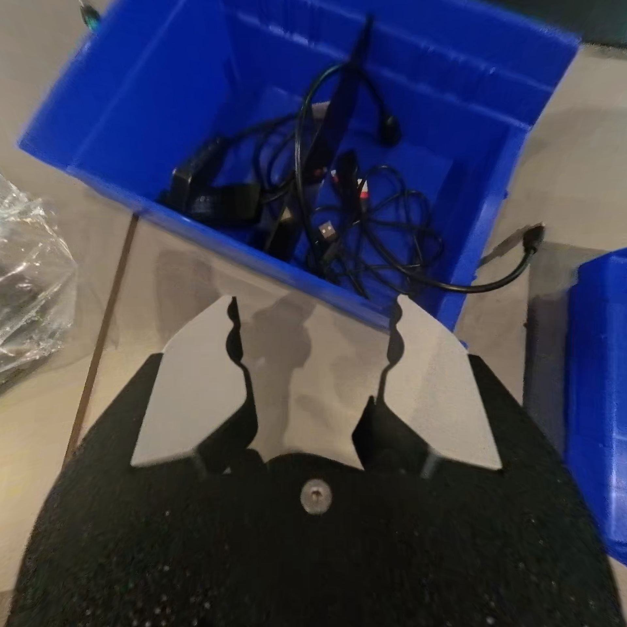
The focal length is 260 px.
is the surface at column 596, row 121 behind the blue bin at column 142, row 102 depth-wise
yes
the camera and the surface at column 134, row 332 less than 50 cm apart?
yes
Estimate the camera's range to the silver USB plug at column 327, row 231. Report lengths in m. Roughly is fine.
0.24 m
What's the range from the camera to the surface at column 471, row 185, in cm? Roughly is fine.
24 cm
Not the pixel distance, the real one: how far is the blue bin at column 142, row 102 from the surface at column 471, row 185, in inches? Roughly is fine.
11 in
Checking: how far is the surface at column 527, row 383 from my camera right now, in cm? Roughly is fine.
23 cm
